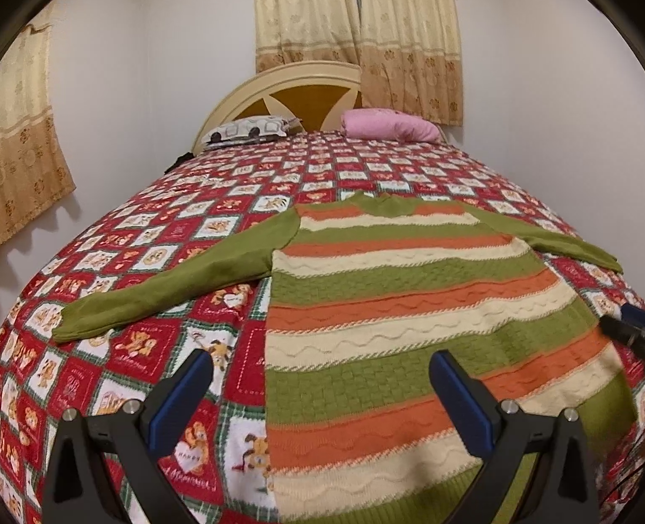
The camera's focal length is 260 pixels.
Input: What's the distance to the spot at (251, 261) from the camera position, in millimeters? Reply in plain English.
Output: Looking through the camera, the spot at (251, 261) is about 326mm away.
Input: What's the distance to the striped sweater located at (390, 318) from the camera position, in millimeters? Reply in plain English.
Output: Looking through the camera, the striped sweater located at (390, 318) is about 239mm away.
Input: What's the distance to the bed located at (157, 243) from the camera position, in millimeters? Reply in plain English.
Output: Looking through the camera, the bed located at (157, 243) is about 441mm away.
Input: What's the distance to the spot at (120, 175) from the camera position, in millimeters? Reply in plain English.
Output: Looking through the camera, the spot at (120, 175) is about 1470mm away.
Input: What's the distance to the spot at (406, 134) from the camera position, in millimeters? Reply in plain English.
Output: Looking through the camera, the spot at (406, 134) is about 1228mm away.
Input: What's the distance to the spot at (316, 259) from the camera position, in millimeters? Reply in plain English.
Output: Looking through the camera, the spot at (316, 259) is about 333mm away.
